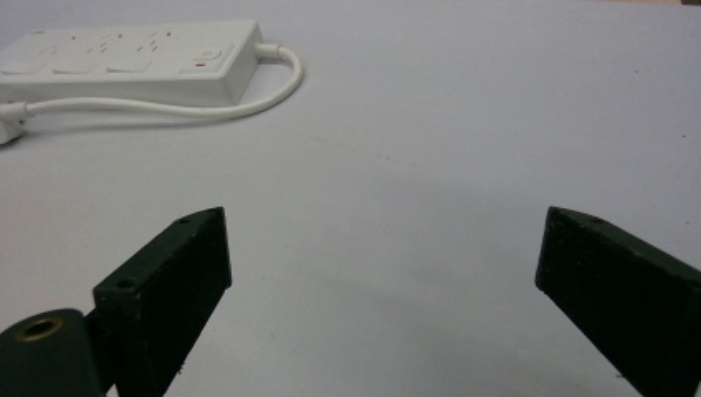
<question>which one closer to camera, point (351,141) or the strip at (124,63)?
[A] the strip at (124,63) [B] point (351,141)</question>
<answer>B</answer>
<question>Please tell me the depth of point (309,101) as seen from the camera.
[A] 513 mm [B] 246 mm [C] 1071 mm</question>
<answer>B</answer>
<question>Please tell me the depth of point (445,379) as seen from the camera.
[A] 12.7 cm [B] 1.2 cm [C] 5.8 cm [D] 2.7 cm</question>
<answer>A</answer>
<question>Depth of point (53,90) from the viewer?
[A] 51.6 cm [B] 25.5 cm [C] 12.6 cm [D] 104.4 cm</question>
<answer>B</answer>
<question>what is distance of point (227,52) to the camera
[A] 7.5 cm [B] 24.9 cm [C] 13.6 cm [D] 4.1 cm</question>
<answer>B</answer>
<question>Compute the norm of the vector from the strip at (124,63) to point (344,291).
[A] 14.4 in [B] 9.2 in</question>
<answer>B</answer>
